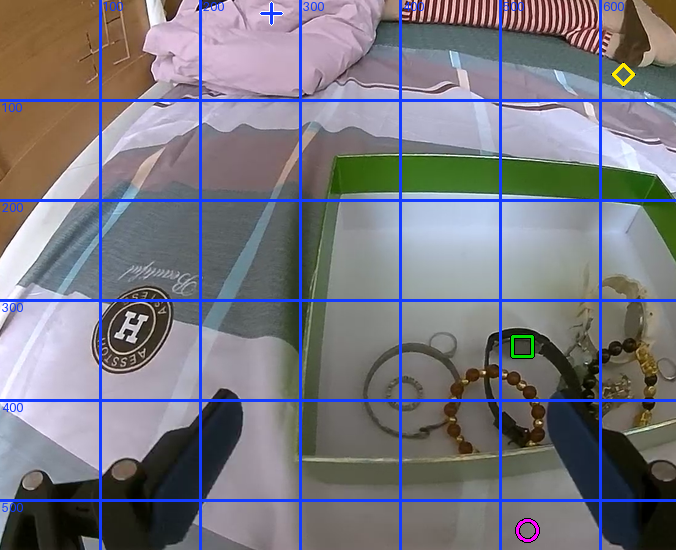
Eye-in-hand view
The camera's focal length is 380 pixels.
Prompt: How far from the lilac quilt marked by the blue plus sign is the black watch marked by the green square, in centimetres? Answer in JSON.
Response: {"estimate_cm": 58.8}

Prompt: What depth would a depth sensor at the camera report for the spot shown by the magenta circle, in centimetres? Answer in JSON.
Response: {"estimate_cm": 15.3}

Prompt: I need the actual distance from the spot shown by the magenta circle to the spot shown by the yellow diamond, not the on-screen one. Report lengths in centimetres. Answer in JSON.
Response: {"estimate_cm": 91.5}

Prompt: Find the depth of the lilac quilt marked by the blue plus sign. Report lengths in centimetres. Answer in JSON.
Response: {"estimate_cm": 49.2}

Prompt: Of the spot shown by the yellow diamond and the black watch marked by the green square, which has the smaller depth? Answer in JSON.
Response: {"estimate": "black watch marked by the green square"}

